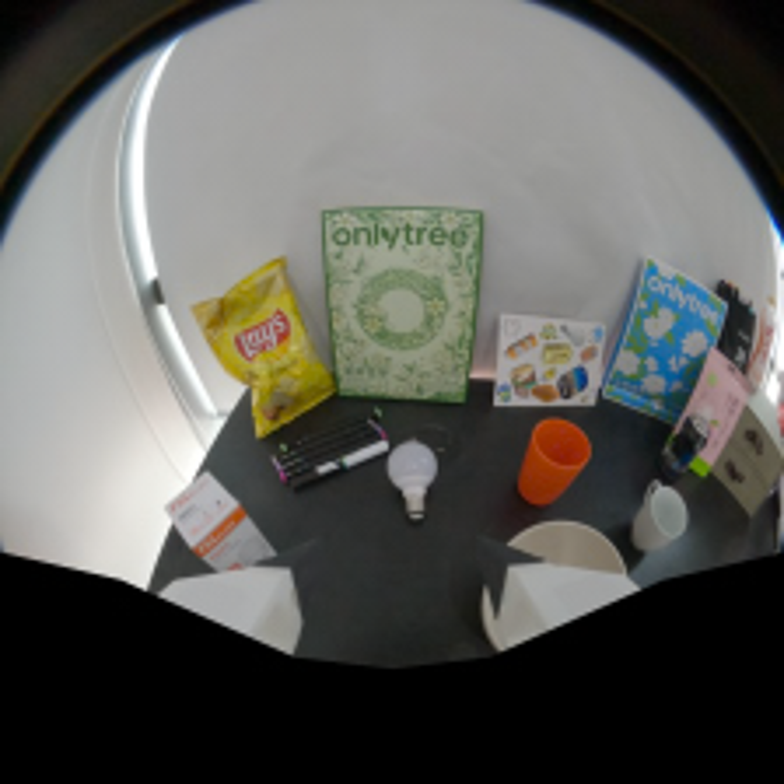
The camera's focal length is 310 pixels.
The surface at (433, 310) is 154 millimeters above the work surface.
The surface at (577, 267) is 228 millimeters above the work surface.
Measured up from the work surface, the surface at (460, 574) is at 0 millimeters.
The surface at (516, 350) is 88 millimeters above the work surface.
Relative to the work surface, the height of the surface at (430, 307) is 158 millimeters.
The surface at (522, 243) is 251 millimeters above the work surface.
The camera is 326 millimeters above the work surface.
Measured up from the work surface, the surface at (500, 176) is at 345 millimeters.
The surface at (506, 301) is 155 millimeters above the work surface.
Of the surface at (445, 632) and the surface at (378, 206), the surface at (445, 632) is lower.
